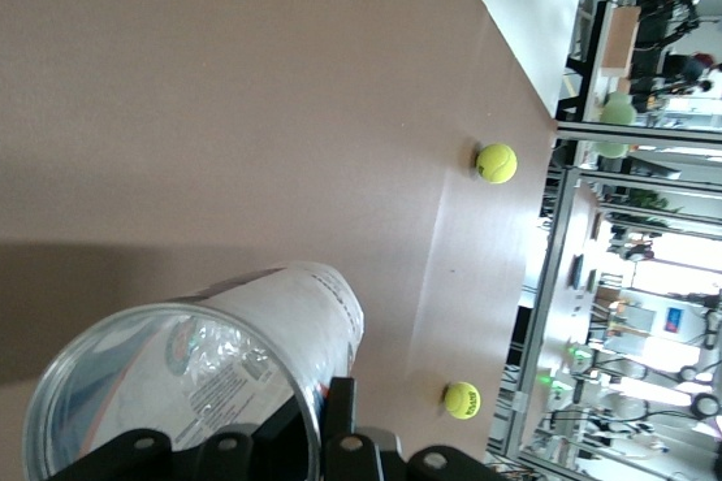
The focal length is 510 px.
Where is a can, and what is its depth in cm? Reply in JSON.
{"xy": [195, 364], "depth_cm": 21.1}
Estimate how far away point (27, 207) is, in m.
0.258
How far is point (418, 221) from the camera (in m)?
0.706
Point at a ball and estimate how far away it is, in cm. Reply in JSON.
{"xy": [496, 160], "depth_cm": 84.4}
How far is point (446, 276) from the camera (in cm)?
86.0
